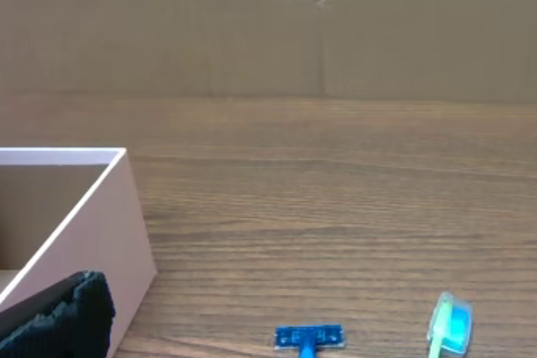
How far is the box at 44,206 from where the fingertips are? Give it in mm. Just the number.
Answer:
317
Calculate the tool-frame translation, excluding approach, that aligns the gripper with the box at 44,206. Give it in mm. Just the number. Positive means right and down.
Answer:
-203, 125
